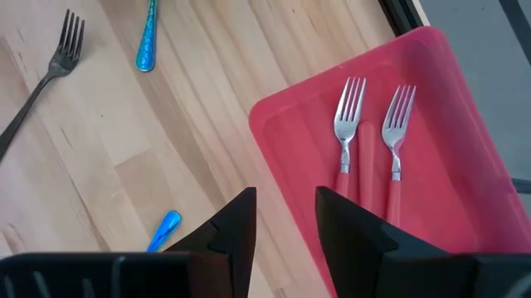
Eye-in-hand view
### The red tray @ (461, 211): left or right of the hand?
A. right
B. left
A. right

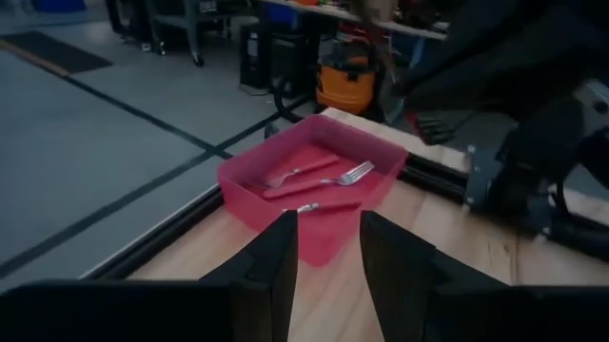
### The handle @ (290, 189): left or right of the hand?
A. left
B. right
A. left

